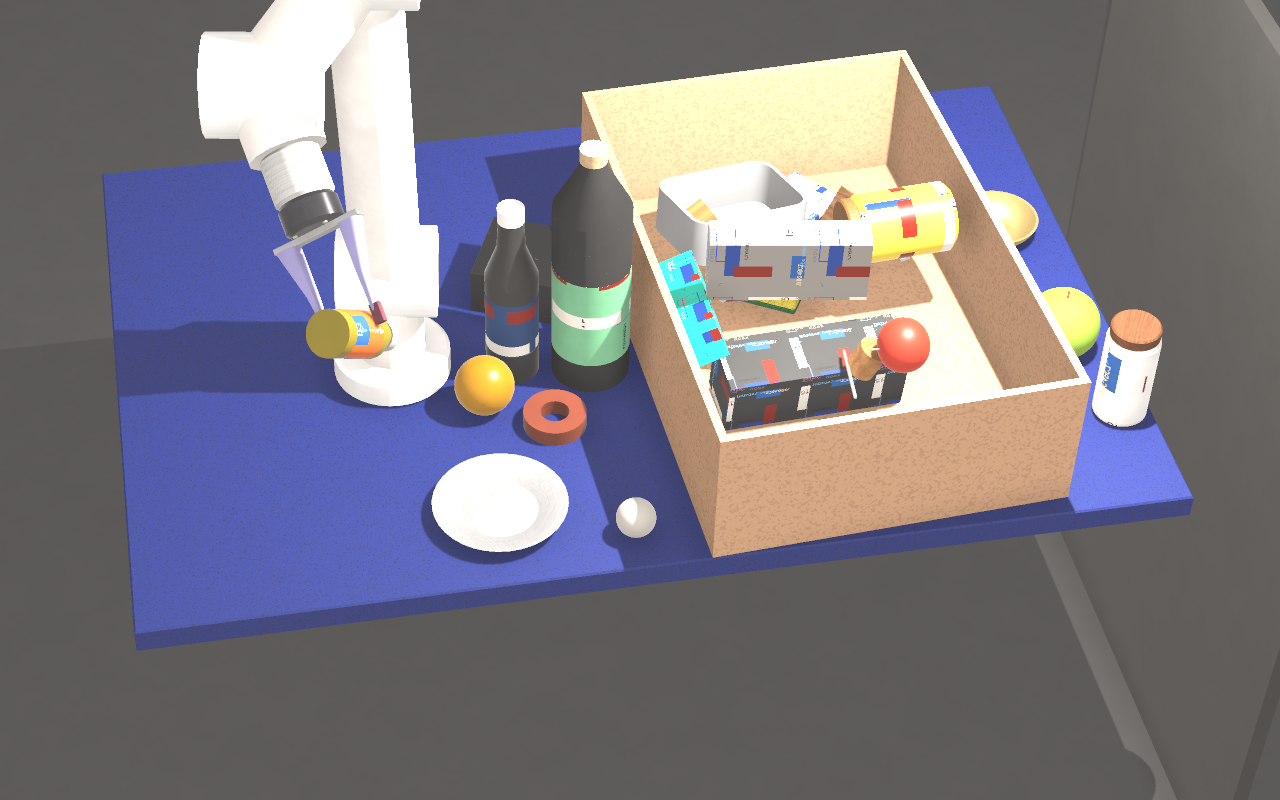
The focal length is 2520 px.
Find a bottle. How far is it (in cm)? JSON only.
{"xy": [512, 296], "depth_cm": 274.3}
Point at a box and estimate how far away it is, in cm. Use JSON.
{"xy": [788, 259], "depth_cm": 271.8}
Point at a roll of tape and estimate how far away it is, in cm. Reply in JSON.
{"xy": [554, 428], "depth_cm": 275.6}
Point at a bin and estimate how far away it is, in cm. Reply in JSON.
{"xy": [725, 200], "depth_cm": 301.0}
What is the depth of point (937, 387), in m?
2.843
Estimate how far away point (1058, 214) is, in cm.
421.0
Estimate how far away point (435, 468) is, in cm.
273.3
